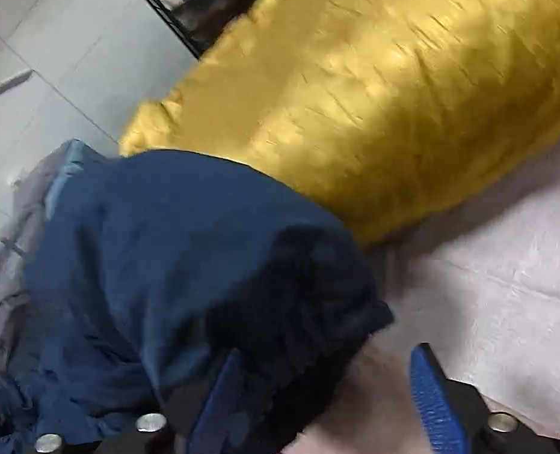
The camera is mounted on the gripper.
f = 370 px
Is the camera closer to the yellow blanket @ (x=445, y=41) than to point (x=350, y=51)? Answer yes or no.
yes

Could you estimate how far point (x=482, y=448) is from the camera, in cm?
6.0 cm

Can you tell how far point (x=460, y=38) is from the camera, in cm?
18.6 cm

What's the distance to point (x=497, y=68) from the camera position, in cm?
18.2 cm

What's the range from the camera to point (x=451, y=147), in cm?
21.4 cm

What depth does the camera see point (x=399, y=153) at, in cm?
22.0 cm

